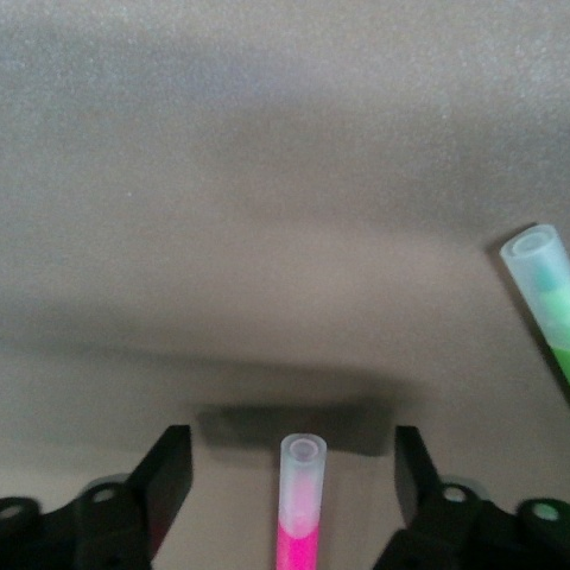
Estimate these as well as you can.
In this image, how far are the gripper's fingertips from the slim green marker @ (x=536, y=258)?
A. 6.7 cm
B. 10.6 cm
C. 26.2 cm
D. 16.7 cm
B
